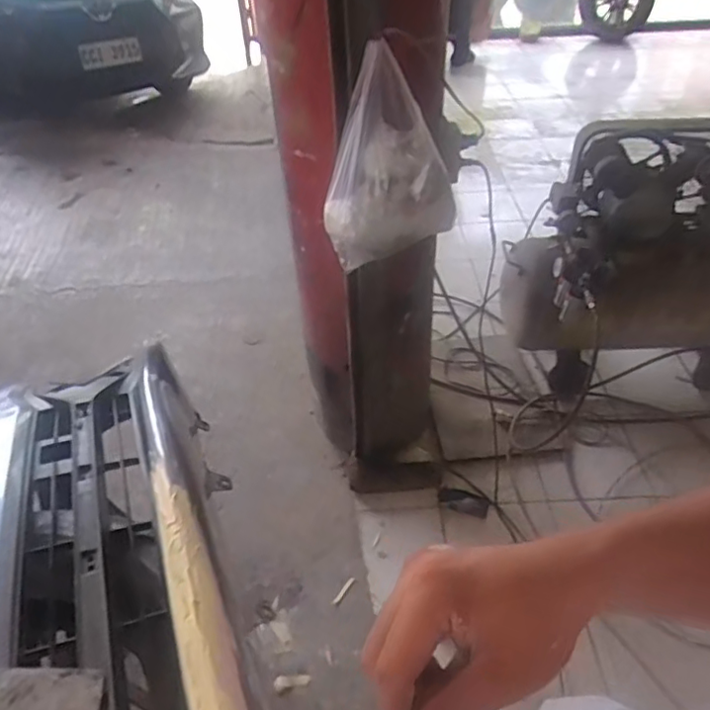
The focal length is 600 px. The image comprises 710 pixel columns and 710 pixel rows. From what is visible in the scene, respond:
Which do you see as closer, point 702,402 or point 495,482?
point 495,482

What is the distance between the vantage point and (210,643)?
1.806 ft

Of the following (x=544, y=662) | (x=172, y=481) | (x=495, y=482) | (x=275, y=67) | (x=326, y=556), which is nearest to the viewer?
(x=544, y=662)

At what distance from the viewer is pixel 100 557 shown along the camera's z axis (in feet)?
2.160

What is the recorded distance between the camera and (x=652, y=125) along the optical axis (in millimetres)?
1808

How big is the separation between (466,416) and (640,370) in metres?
0.663

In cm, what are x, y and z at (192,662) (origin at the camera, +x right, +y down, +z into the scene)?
(-14.7, 27.7, 54.3)

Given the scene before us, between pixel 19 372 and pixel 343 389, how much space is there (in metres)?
1.359

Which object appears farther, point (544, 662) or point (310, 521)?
point (310, 521)

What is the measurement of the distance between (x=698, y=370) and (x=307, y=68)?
172.8 cm

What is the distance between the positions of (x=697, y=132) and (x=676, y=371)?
2.632 ft

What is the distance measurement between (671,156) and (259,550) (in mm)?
1770

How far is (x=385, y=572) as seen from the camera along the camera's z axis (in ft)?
5.326

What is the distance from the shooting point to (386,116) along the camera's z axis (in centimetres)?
113.2

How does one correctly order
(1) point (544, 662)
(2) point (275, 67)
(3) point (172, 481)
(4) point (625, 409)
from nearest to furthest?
1. (1) point (544, 662)
2. (3) point (172, 481)
3. (2) point (275, 67)
4. (4) point (625, 409)

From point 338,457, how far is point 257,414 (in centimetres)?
33.6

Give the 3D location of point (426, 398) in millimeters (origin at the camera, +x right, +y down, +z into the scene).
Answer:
(245, 147, 2061)

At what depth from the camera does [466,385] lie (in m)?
2.145

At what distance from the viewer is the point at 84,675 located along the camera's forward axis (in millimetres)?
546

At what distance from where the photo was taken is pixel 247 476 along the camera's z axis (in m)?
1.962

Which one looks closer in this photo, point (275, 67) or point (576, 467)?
point (275, 67)

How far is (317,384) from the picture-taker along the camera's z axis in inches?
73.37

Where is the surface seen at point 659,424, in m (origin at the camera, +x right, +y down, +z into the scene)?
(1.028, 0.236, 2.037)
